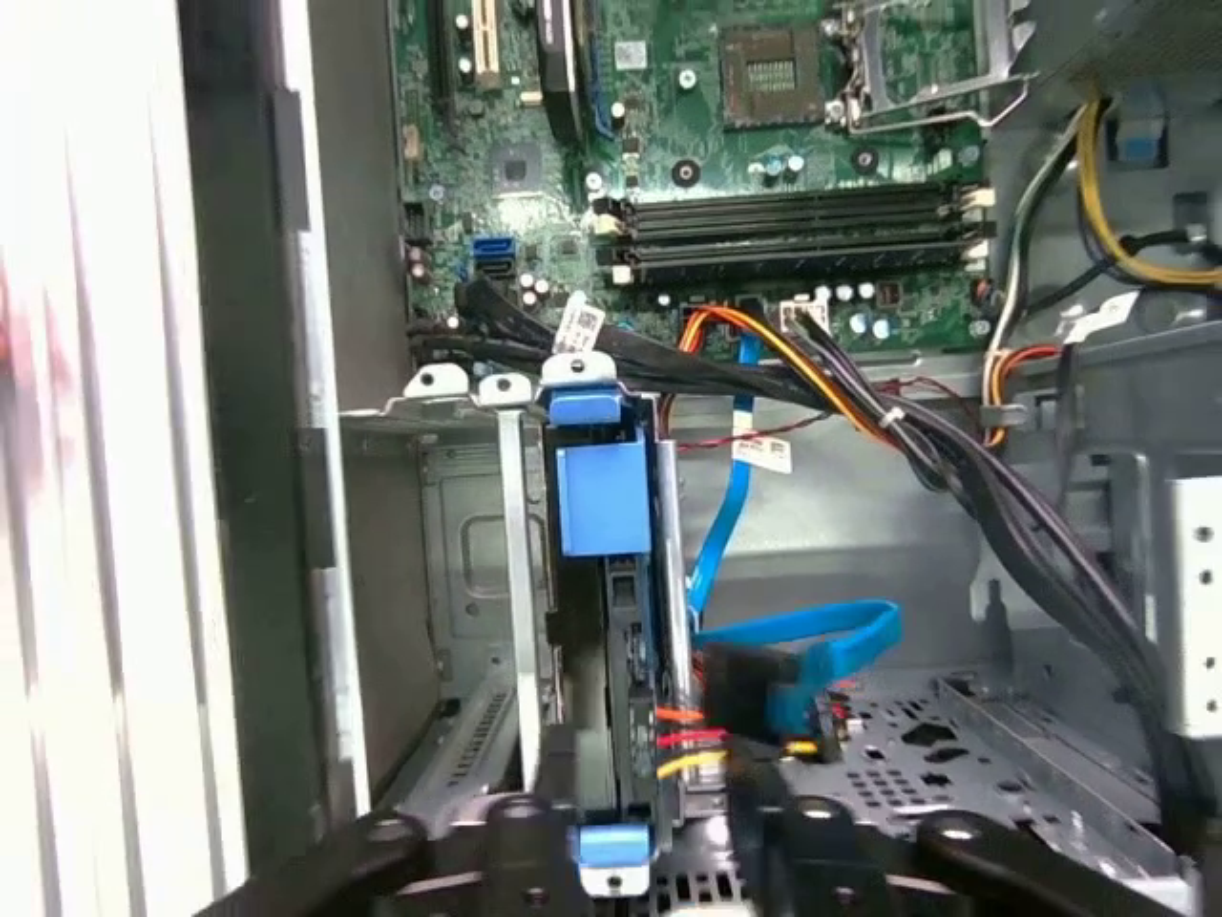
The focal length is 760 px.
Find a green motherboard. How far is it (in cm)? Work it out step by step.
Pixel: (707, 94)
Edge pixels: (401, 175), (982, 175)
Size in the image = 982 - 401 = 581 px
True size ≈ 24.6 cm
Depth = focal length · true size / size in the image = 760 · 24.6 / 581 = 32.2 cm
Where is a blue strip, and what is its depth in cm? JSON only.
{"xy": [718, 535], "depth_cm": 27.1}
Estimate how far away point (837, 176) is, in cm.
31.9
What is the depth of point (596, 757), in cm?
18.8
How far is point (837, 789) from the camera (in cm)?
25.1
